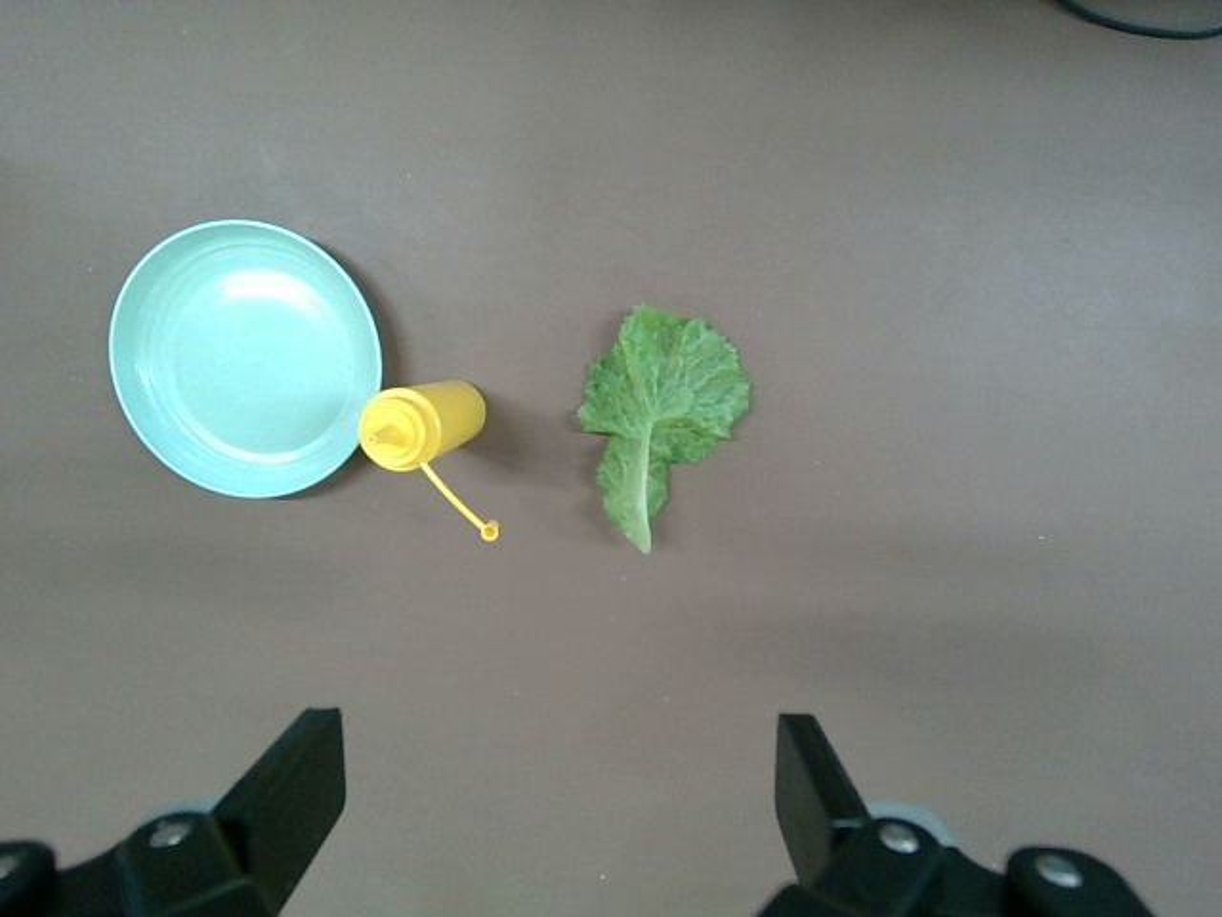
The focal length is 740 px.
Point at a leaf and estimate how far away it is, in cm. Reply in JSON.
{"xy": [669, 392], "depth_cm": 53.0}
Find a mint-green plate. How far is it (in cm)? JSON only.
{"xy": [243, 335], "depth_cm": 54.3}
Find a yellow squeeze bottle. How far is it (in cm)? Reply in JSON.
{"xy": [413, 425], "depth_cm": 40.4}
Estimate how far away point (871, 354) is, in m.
0.541
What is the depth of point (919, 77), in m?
0.510
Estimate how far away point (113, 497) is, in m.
0.573
